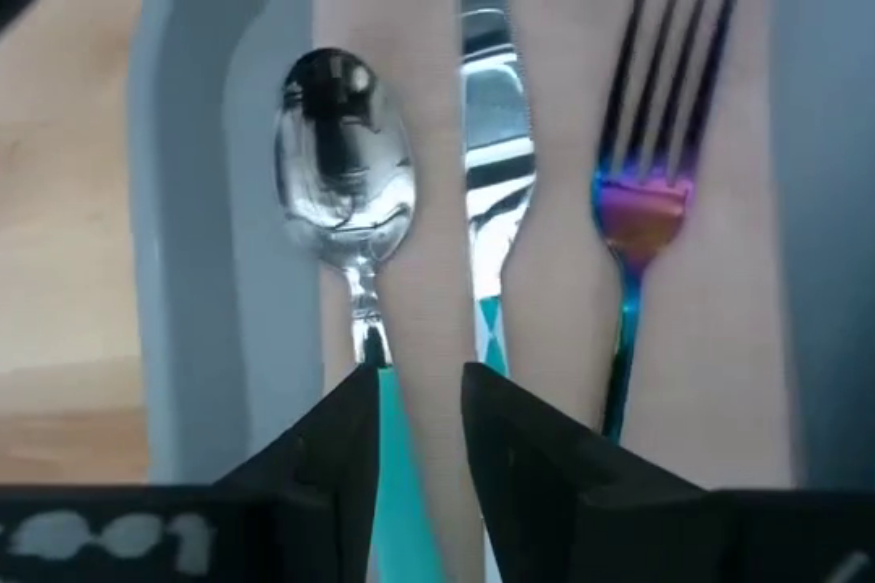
how far is the spoon @ (x=341, y=138) away from the gripper tips
(in cm)
7.4
